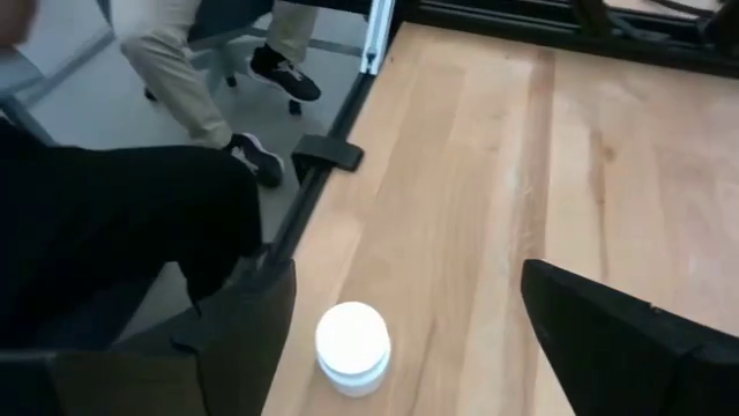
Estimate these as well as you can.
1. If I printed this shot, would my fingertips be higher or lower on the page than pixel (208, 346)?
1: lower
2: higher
2
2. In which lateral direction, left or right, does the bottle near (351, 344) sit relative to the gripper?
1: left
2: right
1
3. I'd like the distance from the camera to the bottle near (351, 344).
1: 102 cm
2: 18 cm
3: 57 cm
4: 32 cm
2
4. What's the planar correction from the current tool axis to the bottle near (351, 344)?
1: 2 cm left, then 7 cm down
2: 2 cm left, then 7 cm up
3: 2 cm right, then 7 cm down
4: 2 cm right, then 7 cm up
1
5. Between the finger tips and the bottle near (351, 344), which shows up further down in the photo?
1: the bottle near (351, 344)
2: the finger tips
1
